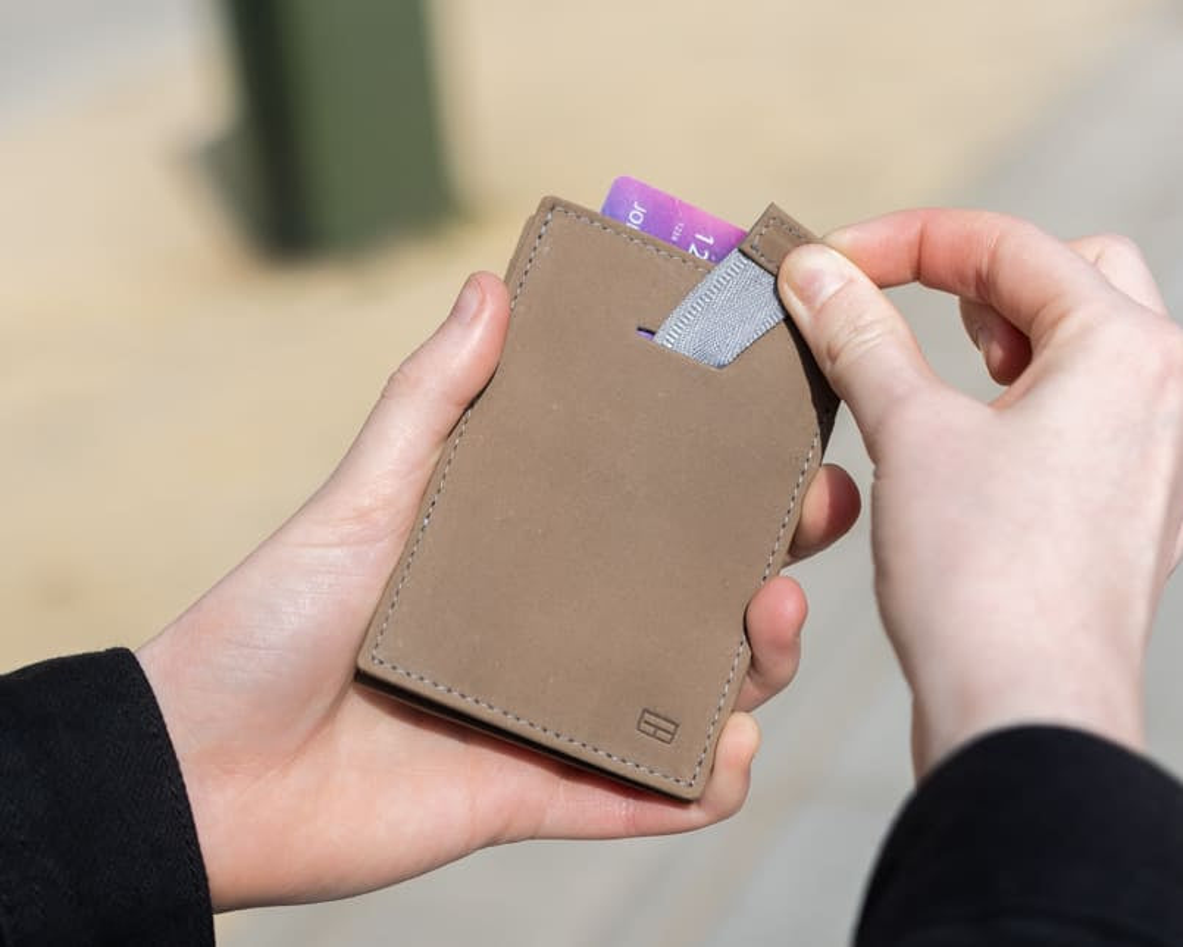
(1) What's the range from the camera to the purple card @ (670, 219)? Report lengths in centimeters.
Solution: 45.2cm
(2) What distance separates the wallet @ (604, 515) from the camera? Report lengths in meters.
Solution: 0.436m
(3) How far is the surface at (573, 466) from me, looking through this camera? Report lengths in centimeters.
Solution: 43.7cm
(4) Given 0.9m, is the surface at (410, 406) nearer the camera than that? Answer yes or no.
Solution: Yes
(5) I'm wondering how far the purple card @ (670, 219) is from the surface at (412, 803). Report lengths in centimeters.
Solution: 12.6cm
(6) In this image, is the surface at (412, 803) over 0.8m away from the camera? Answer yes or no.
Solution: No
